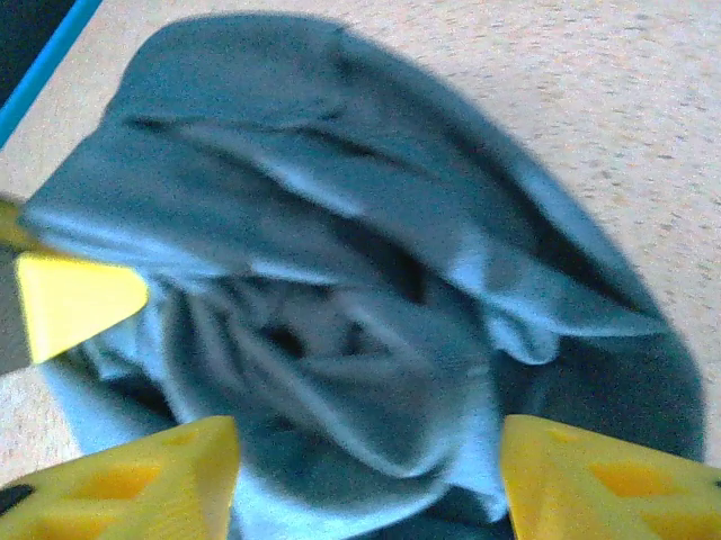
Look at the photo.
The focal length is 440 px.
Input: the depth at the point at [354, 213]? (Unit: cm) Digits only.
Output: 12.4
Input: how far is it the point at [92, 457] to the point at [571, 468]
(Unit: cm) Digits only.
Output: 7.7
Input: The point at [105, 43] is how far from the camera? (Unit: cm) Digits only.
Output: 50.0
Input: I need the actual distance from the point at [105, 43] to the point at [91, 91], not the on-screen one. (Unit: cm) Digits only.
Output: 7.3
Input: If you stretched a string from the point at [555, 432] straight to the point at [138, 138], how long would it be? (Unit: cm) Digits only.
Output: 13.7
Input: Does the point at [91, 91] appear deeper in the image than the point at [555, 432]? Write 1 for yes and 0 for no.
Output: 1
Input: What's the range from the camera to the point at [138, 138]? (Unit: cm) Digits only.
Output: 13.4
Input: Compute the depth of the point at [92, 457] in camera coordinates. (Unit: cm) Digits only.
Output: 7.2
